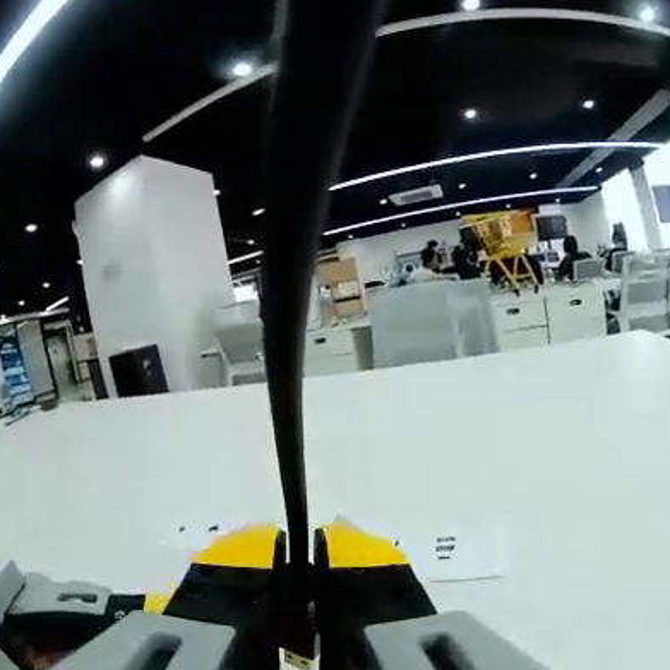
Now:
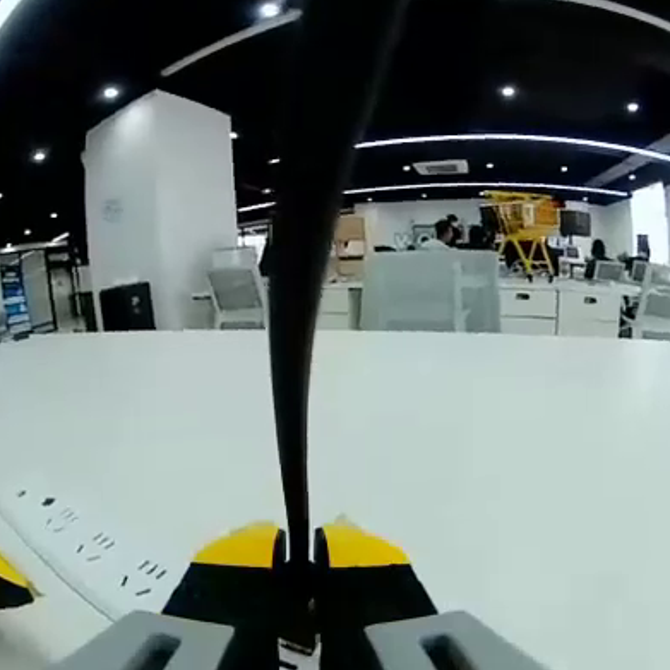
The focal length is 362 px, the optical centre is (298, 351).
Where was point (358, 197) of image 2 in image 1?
[340, 236]
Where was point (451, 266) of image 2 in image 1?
[444, 295]
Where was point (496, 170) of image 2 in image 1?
[468, 189]
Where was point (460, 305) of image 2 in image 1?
[457, 329]
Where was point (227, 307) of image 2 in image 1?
[235, 360]
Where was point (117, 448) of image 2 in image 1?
[240, 480]
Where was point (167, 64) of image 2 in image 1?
[148, 129]
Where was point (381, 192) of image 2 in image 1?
[361, 228]
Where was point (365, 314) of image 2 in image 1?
[373, 353]
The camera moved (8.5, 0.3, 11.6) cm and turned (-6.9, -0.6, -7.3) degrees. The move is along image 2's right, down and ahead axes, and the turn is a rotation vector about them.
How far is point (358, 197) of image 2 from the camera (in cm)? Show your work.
Match in image 1: (340, 236)
Lens distortion: too large to triangulate
Depth ≈ 551.9 cm
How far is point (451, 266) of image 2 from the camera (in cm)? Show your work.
Match in image 1: (444, 295)
Lens distortion: too large to triangulate
Depth ≈ 103.8 cm
